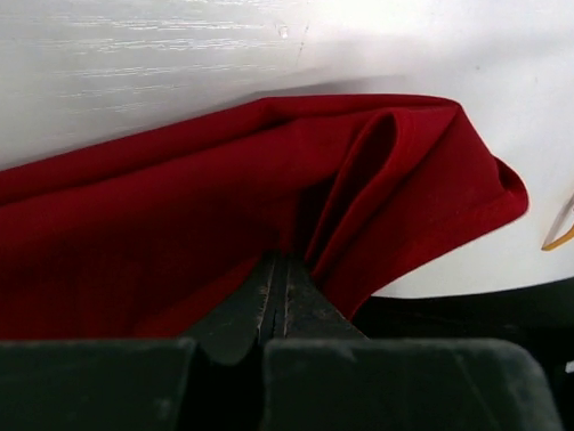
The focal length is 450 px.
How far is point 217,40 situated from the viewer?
11.5 cm

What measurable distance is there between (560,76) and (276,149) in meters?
0.21

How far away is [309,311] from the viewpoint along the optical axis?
0.292 feet

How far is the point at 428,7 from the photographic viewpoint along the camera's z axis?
0.16m

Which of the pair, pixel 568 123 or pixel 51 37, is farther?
pixel 568 123

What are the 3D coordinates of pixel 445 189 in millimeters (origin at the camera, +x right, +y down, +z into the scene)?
(54, -9, 150)

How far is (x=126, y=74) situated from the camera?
105 millimetres

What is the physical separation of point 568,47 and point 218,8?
21.8cm

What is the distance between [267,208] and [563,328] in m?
0.09

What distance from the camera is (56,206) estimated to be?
0.333 feet

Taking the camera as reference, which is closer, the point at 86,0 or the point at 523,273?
the point at 86,0

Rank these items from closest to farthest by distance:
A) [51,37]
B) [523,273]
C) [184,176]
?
1. [51,37]
2. [184,176]
3. [523,273]

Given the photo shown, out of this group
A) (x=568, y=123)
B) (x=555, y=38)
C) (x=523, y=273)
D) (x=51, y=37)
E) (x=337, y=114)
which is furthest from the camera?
(x=523, y=273)

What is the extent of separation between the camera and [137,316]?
131mm

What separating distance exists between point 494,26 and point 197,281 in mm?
162

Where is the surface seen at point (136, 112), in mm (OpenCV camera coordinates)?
(-37, -26, 111)

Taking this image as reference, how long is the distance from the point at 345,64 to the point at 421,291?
0.16 meters

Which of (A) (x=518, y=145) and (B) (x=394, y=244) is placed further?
(A) (x=518, y=145)

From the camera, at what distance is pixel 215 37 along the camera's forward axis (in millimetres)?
114

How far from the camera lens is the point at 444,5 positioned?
0.530 feet

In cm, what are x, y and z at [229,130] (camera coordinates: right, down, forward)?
(-1.6, -2.3, 12.4)

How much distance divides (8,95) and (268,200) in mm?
72

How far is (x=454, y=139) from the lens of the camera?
15.8 centimetres
